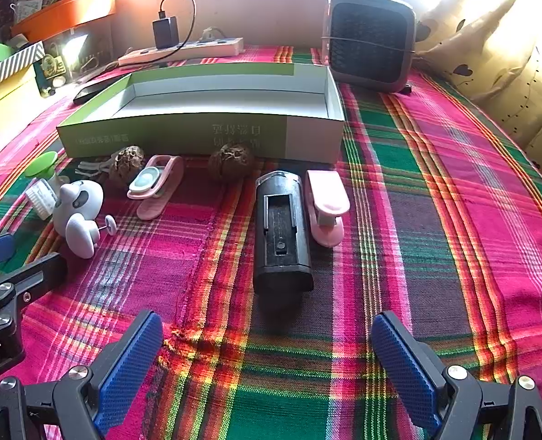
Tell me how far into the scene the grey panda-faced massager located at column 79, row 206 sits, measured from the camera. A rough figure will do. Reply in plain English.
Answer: Measured from the camera, the grey panda-faced massager located at column 79, row 206 is 0.14 metres away.
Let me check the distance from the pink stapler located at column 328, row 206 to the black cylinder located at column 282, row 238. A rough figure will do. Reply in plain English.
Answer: In the real scene, the pink stapler located at column 328, row 206 and the black cylinder located at column 282, row 238 are separated by 0.03 metres, point to point.
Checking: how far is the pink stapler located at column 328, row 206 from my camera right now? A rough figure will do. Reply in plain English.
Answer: Measured from the camera, the pink stapler located at column 328, row 206 is 0.13 metres away.
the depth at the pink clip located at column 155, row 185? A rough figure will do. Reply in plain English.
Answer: Relative to the camera, the pink clip located at column 155, row 185 sits at a depth of 0.15 metres.
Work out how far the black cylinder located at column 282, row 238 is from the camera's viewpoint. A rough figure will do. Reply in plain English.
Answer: Seen from the camera, the black cylinder located at column 282, row 238 lies at a depth of 0.12 metres.
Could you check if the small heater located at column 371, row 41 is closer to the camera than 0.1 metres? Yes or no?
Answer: no
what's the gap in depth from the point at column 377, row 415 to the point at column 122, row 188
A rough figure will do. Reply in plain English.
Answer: Depth-wise, the point at column 122, row 188 exceeds the point at column 377, row 415 by 0.10 metres.
